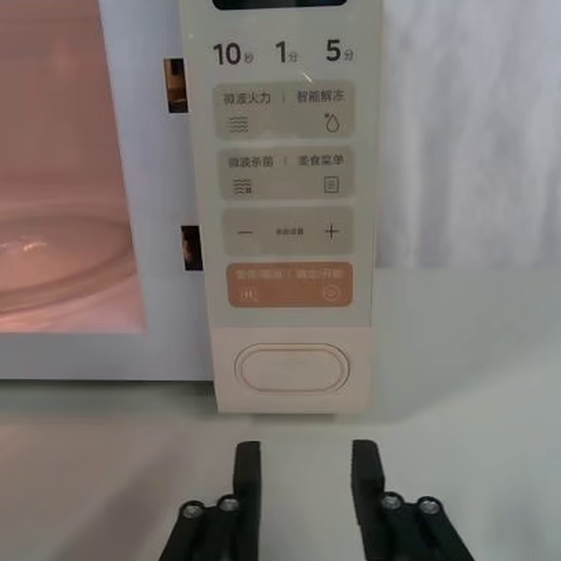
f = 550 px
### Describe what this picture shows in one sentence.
A white microwave with its control panel facing the camera stands on a pale surface, with two black gripper fingers in front of it.

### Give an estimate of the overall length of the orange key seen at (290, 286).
57 mm

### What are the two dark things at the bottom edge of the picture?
They are the black fingers of a gripper.

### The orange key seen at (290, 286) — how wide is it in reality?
22 mm

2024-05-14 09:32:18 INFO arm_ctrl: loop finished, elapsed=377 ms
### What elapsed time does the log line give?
377 ms

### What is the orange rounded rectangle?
It is a button with pause and play symbols on it.

